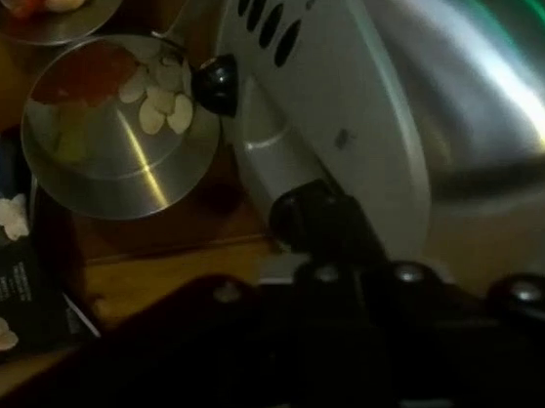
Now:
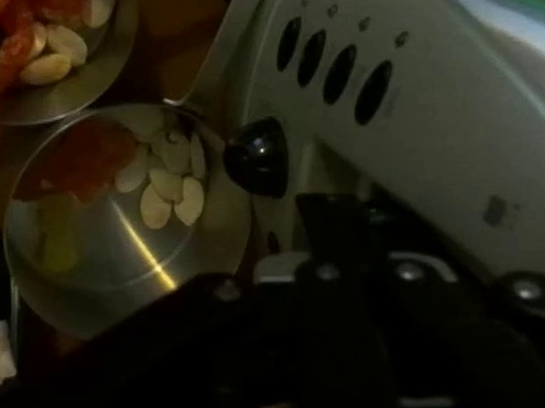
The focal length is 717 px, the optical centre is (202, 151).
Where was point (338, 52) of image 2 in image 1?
[272, 7]
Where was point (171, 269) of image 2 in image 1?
[160, 170]
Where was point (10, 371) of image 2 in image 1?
[24, 231]
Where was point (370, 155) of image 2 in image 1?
[280, 90]
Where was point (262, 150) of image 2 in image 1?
[221, 79]
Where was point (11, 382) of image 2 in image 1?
[25, 239]
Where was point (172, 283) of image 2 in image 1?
[160, 178]
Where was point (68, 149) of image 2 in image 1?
[78, 65]
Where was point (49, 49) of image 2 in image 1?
out of view
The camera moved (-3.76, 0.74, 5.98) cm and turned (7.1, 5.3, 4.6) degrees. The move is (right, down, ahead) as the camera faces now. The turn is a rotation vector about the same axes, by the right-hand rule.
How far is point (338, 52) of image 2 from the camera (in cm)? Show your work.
Match in image 1: (272, 7)
Lens distortion: small
Corrected for the turn = (272, 7) rotated by (-7.1, -5.3, -4.6) degrees = (197, 96)
Disparity in x = 197 - 338 = -141 px
Pixels from centre = 197 - 202 = -5 px
Depth = (focal length × move right - pixels from centre × move ahead) / disparity = (717 × (-3.76) - (-5) × 5.98) / (-141) = (-2695.92 - (-29.9)) / (-141) = -2666.02 / (-141) = 18.9 cm
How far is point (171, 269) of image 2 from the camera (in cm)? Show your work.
Match in image 1: (160, 170)
Lens distortion: small
Corrected for the turn = (160, 170) rotated by (-7.1, -5.3, -4.6) degrees = (97, 266)
Disparity in x = 97 - 171 = -74 px
Pixels from centre = 97 - 202 = -105 px
Depth = (focal length × move right - pixels from centre × move ahead) / disparity = (717 × (-3.76) - (-105) × 5.98) / (-74) = (-2695.92 - (-627.9)) / (-74) = -2068.02 / (-74) = 27.9 cm
